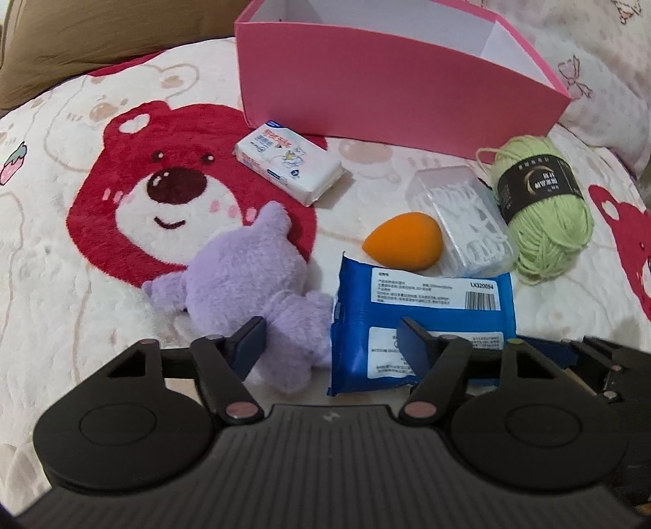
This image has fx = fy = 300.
camera range to the surface at 313,260:
0.202 metres
the surface at 242,90 vs the surface at 483,77 depth delta:
0.034 metres
the surface at 264,235 depth from viewpoint:
0.173 metres
viewer distance to the surface at 517,36:
0.236 metres
the surface at 236,90 distance from viewpoint:
0.281 metres
the surface at 386,119 distance from lens:
0.236 metres
